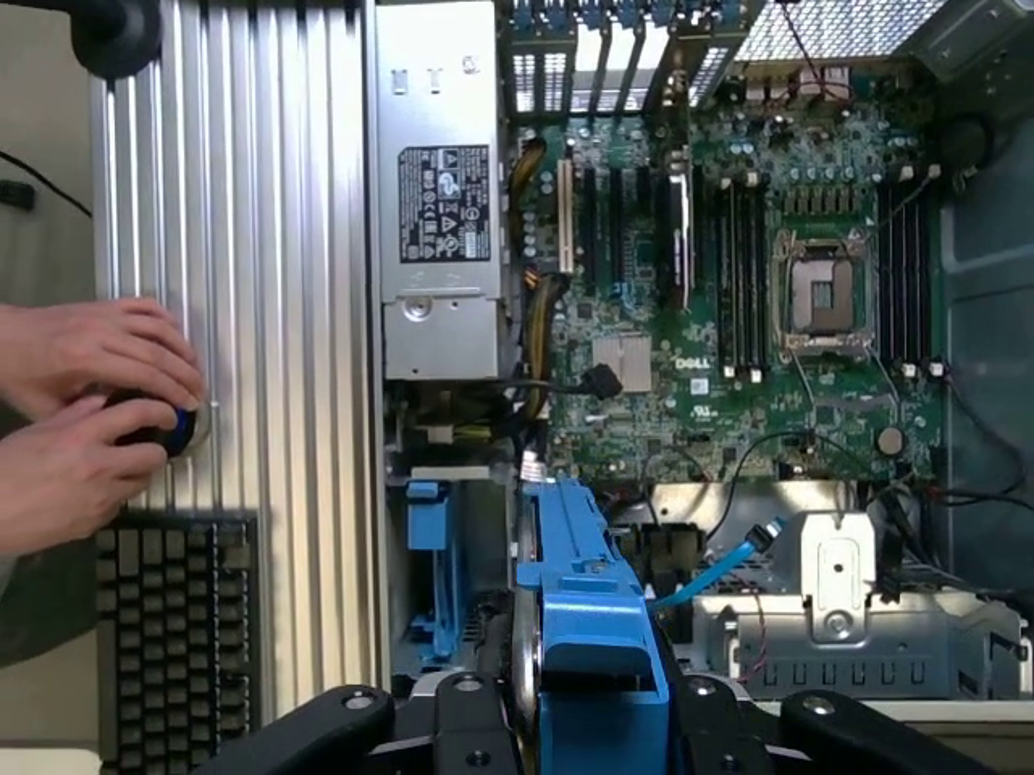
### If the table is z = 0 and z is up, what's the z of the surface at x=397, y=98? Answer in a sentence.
It's 6.7 inches up.

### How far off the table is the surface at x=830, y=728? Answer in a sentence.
Its height is 16.4 inches.

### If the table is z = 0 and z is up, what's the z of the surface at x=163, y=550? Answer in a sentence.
Its height is 1.4 inches.

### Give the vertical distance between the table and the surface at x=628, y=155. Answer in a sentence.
Its height is 0.7 inches.

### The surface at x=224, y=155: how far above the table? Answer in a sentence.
Its height is 0.0 inches.

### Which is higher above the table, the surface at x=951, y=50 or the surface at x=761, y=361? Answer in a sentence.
It's the surface at x=951, y=50.

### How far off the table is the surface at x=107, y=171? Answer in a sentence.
It's 0.0 inches up.

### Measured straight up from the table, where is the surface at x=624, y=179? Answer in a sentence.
Its height is 0.7 inches.

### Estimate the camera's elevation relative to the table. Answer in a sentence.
The camera is at 20.4 inches.

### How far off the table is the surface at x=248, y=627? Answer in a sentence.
Its height is 0.9 inches.

